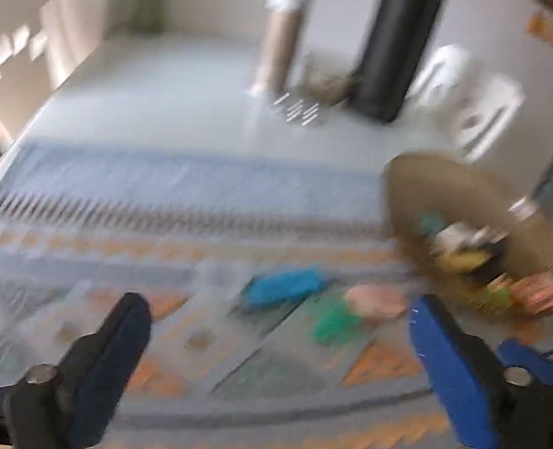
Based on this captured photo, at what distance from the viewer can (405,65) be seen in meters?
0.595

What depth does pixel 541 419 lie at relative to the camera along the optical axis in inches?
2.21

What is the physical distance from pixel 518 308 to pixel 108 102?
584mm

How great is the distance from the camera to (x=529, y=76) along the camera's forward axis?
1152mm

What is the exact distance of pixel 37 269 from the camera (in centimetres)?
27.1

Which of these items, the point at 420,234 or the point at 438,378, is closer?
the point at 438,378

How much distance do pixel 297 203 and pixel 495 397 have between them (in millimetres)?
373

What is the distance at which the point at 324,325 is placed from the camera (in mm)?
303

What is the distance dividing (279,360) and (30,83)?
0.684 meters

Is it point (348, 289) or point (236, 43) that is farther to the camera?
point (236, 43)

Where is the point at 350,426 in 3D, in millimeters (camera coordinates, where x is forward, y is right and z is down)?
(242, 53, 147)

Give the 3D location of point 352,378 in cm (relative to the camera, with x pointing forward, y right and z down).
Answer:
(27.5, 5.9, 12.2)

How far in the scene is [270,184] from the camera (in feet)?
1.463

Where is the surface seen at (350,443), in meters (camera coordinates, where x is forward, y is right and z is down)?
(0.231, 0.052, 0.156)

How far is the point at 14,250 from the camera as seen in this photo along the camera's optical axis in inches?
10.84

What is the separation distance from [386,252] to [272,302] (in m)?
0.159

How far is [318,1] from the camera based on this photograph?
2.932 feet

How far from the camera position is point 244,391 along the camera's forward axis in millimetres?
248

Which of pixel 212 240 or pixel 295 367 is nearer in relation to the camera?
pixel 295 367

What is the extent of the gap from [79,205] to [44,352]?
16.4 centimetres

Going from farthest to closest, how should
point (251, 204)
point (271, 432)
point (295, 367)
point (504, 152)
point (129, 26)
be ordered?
1. point (504, 152)
2. point (129, 26)
3. point (251, 204)
4. point (295, 367)
5. point (271, 432)

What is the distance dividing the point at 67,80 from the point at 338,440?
64.6cm

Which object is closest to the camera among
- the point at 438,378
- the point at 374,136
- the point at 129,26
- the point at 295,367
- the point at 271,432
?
the point at 438,378
